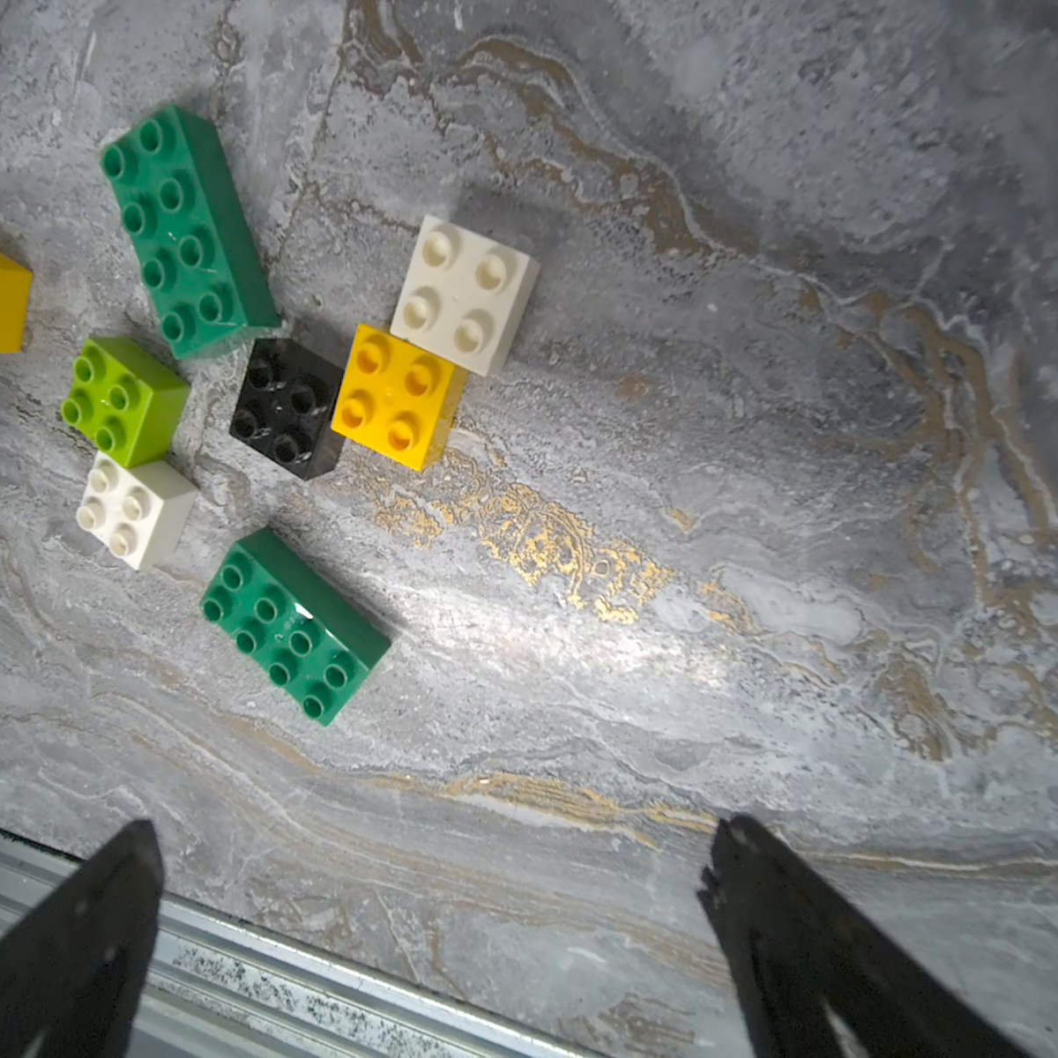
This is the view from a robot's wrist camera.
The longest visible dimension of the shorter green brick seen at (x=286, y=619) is 6 cm.
